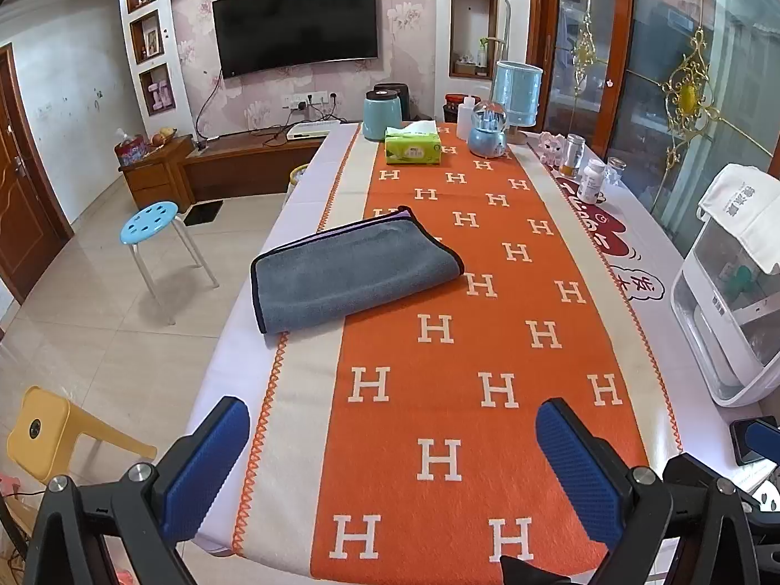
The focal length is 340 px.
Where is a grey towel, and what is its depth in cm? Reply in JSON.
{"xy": [355, 274], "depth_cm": 50.0}
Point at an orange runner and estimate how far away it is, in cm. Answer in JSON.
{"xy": [464, 372], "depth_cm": 39.8}
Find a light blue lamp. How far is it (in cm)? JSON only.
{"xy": [518, 93], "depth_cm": 78.7}
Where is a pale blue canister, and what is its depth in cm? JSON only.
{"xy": [381, 118], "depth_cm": 84.8}
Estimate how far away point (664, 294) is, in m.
0.48
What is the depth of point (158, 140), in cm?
188.3
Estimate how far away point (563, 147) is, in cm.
74.4
